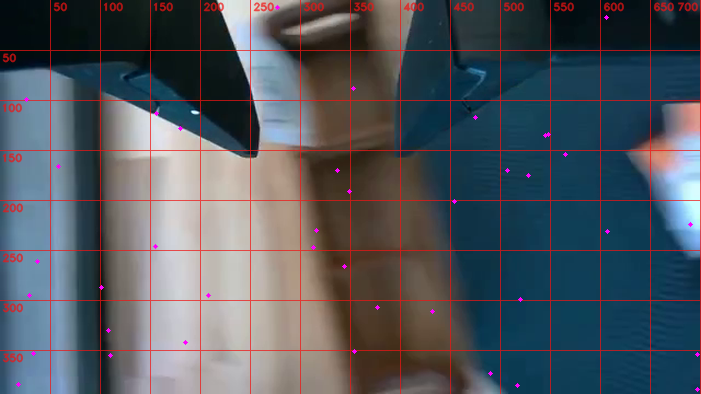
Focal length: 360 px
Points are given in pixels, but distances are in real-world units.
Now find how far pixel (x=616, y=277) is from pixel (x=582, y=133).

I get 0.102 metres.

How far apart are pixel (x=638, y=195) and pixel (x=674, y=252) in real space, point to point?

Roughly 0.044 metres.

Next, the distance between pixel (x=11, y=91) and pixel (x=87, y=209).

Best guess: 0.109 metres.

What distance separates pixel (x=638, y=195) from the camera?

That's 0.243 metres.

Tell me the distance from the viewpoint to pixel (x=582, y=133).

I'd say 0.249 metres.

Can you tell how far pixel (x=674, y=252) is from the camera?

Roughly 0.239 metres.

